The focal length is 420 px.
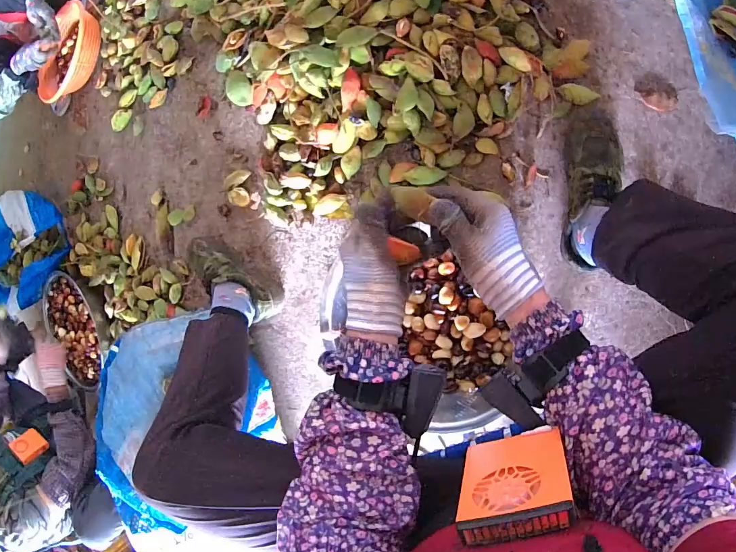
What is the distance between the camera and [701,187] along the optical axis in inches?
19.92

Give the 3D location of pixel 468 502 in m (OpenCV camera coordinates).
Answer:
(0.073, 0.174, 0.278)

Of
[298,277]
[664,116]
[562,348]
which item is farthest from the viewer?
[298,277]

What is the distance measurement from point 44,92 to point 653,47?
1.51 metres

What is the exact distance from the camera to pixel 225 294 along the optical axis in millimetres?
740

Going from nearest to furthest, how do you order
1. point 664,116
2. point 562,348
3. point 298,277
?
point 562,348
point 664,116
point 298,277

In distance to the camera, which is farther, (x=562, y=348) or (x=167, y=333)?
(x=167, y=333)

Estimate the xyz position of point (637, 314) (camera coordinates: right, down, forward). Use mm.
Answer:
(446, 68, 586)

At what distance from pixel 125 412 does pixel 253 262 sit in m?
0.41

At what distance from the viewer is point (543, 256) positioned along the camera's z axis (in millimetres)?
623

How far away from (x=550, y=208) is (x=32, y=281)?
55.63 inches

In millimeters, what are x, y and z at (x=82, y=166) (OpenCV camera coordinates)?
(-839, -305, 970)

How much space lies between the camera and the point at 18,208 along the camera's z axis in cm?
94.8

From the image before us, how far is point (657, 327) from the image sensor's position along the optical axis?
574 mm

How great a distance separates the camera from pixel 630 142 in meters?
0.54

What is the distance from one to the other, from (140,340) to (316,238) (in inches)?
16.69

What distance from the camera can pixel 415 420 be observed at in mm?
377

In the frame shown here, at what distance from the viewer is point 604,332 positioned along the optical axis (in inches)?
24.02

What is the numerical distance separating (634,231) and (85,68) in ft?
4.24

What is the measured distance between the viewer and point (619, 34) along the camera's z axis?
500mm

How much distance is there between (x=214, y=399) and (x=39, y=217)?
3.106ft

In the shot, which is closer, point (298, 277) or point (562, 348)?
point (562, 348)

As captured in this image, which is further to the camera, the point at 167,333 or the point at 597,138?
the point at 167,333
